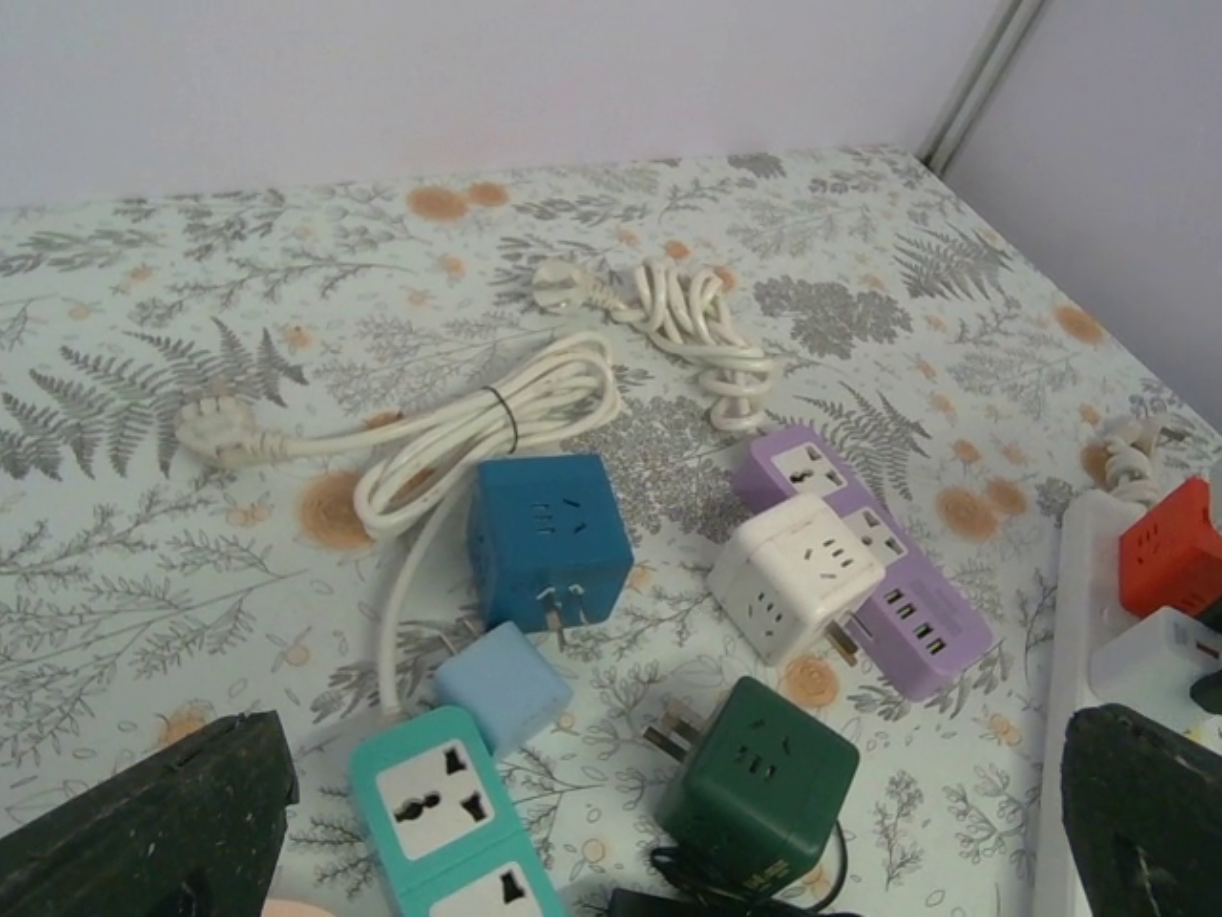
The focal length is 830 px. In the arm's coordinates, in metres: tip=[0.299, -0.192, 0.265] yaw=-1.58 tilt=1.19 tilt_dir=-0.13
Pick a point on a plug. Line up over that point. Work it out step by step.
Plug: pixel (795, 574)
Spot straight below the gripper: below the image
Offset right in the image ≈ 0.117 m
Offset up in the image ≈ 0.175 m
Image right, in the arm's axes = (cos(yaw), sin(yaw)) = (cos(-1.58), sin(-1.58)) = (-0.009, -1.000)
Image up, in the arm's axes = (-sin(yaw), cos(yaw)) = (1.000, -0.009)
Move = offset right × image right + offset up × image up = 0.117 × (-0.009, -1.000) + 0.175 × (1.000, -0.009) = (0.174, -0.119) m
Target = tip + move = (0.299, -0.192) + (0.174, -0.119) = (0.473, -0.311) m
Distance to move = √(0.174² + (-0.119)²) = 0.211 m
Lined up to begin with (within 0.02 m)? 0.211 ≥ 0.02, so no
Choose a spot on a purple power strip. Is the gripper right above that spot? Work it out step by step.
Purple power strip: pixel (923, 635)
Spot straight below the gripper: below the image
Offset right in the image ≈ 0.199 m
Offset up in the image ≈ 0.174 m
Image right, in the arm's axes = (cos(yaw), sin(yaw)) = (cos(-1.58), sin(-1.58)) = (-0.009, -1.000)
Image up, in the arm's axes = (-sin(yaw), cos(yaw)) = (1.000, -0.009)
Move = offset right × image right + offset up × image up = 0.199 × (-0.009, -1.000) + 0.174 × (1.000, -0.009) = (0.172, -0.201) m
Target = tip + move = (0.299, -0.192) + (0.172, -0.201) = (0.471, -0.393) m
Distance to move = √(0.172² + (-0.201)²) = 0.265 m
Lined up (within 0.02 m)? 0.265 ≥ 0.02, so no
